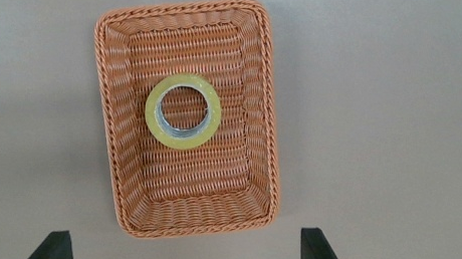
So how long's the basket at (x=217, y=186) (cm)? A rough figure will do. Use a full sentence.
At full length, the basket at (x=217, y=186) measures close to 34cm.

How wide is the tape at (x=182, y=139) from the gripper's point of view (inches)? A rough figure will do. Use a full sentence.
The span of the tape at (x=182, y=139) from edge to edge is 4in.

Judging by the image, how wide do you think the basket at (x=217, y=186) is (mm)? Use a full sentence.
The physical width of the basket at (x=217, y=186) comes out to 242mm.

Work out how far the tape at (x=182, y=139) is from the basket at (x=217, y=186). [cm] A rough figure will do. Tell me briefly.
Straight-line distance, the tape at (x=182, y=139) to the basket at (x=217, y=186): 12cm.

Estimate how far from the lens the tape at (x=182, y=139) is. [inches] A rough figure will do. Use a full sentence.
The range from the camera to the tape at (x=182, y=139) is 23in.

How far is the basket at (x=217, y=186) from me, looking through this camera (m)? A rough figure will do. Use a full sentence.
From the lens, the basket at (x=217, y=186) is about 0.64m away.

